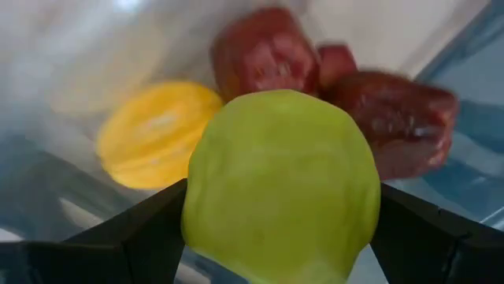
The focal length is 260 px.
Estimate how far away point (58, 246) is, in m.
0.040
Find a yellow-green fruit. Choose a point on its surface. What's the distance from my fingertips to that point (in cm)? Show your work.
Where the fingertips would meet: at (277, 189), depth ≈ 11.0 cm
Yellow-green fruit: at (280, 185), depth ≈ 7.6 cm
Ahead = object depth − fingertip depth = 7.6 − 11.0 = -3.4 cm
Right of the fingertips ≈ -0.2 cm
Down from the fingertips ≈ -0.7 cm
Distance = √(ahead² + right² + down²) = √((-3.4)² + (-0.2)² + (-0.7)²) = 3.5 cm
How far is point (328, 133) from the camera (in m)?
0.080
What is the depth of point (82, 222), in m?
0.246
